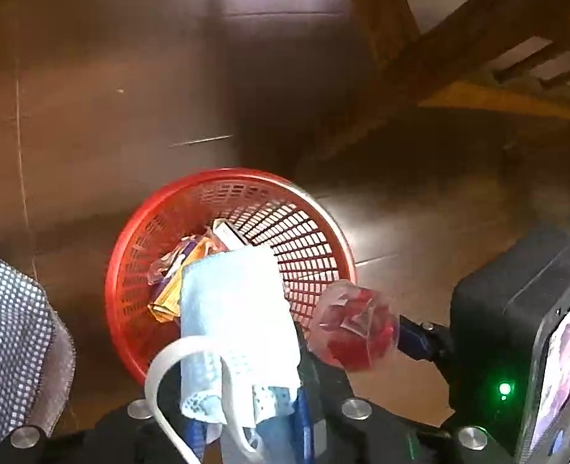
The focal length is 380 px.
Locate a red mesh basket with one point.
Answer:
(298,209)

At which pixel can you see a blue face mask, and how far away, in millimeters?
(236,320), 96 millimeters

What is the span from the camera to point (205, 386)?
0.08 meters

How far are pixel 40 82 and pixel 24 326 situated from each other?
35.7 centimetres

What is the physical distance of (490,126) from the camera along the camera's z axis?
2.103 ft

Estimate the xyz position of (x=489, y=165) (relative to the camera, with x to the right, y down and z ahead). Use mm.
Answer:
(379, -122, 629)

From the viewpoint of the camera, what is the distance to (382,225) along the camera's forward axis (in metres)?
0.55

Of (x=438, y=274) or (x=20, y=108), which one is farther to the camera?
(x=438, y=274)

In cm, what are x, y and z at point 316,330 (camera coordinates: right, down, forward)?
(1.8, 5.3, 20.3)

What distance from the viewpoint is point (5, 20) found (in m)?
0.41

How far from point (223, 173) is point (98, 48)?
0.33m

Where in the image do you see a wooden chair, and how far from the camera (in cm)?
(465, 3), 16.6 cm

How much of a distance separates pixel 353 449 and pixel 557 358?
0.07 meters

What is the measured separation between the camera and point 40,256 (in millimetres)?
412

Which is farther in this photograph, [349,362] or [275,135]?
[275,135]

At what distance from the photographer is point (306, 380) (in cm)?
9.1

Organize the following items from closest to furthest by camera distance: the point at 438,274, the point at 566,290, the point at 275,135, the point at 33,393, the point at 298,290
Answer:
the point at 566,290 < the point at 33,393 < the point at 298,290 < the point at 275,135 < the point at 438,274

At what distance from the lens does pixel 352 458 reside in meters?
0.07

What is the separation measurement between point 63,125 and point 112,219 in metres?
0.15

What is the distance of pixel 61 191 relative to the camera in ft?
1.40
